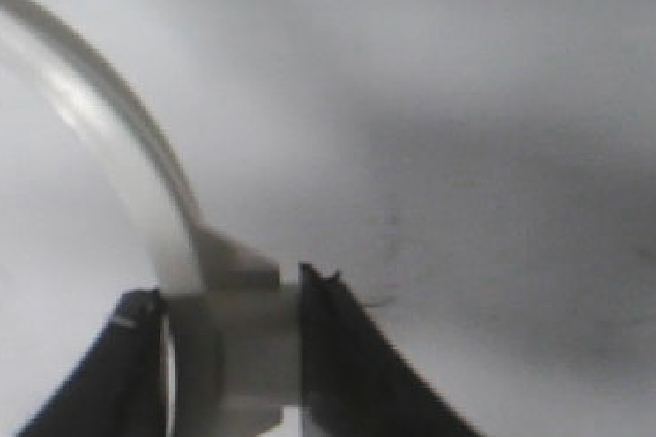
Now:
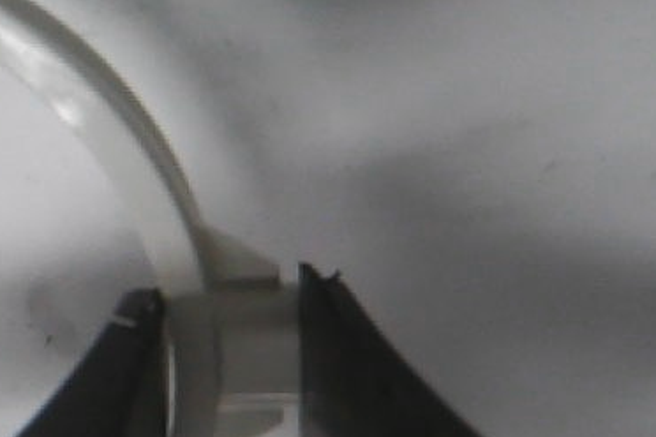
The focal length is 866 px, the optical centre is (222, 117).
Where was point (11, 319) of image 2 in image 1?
out of view
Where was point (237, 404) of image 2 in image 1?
moved
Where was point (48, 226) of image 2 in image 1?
out of view
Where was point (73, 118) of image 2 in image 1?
moved
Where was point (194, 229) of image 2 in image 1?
moved
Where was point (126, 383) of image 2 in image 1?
on the gripper
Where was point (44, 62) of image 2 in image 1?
moved
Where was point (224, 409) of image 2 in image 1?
moved
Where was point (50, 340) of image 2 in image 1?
out of view
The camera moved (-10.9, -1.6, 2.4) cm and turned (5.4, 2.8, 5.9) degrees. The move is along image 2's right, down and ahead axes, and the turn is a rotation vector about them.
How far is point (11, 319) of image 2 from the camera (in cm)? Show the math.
In image 1: out of view, so can't triangulate
Depth ~ 16.9 cm
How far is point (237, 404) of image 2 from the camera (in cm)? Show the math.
In image 1: it moved, so can't triangulate
Depth ~ 12.1 cm
